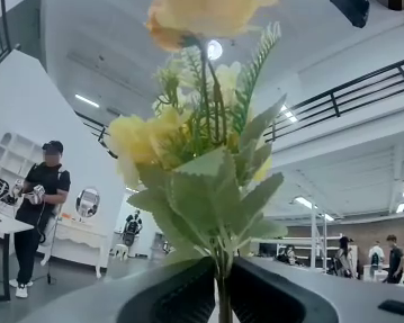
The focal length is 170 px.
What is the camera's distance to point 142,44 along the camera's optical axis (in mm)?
4538

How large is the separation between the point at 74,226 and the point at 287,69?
5942 mm

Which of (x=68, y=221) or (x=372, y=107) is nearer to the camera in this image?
(x=372, y=107)

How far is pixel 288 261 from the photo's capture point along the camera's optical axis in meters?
1.925

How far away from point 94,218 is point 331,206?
6351 millimetres

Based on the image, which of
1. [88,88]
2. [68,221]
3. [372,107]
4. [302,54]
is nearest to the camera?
[372,107]

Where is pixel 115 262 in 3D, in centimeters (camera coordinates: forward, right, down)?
(354.6, -216.9, 241.4)

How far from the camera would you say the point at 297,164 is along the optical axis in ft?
8.392

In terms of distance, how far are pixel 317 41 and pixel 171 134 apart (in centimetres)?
492.4

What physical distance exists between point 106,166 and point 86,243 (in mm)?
1510

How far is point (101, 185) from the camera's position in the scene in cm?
310.7

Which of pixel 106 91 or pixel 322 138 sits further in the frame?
pixel 106 91

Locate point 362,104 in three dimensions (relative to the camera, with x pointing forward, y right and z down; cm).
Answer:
(198.3, 250.0, -98.2)

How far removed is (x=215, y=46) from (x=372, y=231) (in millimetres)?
7765

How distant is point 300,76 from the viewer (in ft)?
12.807

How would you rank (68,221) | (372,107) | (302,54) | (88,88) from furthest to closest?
(88,88), (302,54), (68,221), (372,107)

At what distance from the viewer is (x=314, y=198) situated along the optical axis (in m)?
3.961

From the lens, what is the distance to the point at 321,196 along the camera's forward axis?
12.507 ft

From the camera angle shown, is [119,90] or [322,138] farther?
[119,90]

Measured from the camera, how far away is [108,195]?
124.50 inches

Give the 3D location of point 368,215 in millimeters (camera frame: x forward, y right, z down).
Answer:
(4361, 6099, 1907)

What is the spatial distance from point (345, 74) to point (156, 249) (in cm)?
742.4

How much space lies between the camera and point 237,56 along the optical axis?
426.6 cm
